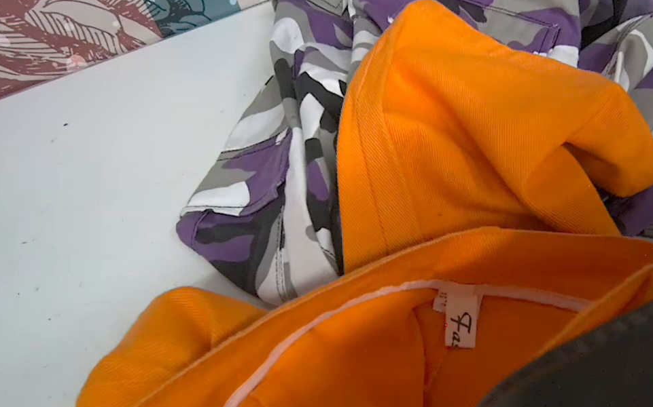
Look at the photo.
Input: I'd like the distance from the camera to the point at column 448, row 338. (in centimeters)
Output: 22.4
Input: From the camera's point of view, which is nearer: the point at column 26, row 9 or the point at column 408, row 13?
Output: point at column 408, row 13
Input: Of the point at column 198, row 338 and the point at column 488, row 39, which has the smaller depth?
Output: point at column 198, row 338
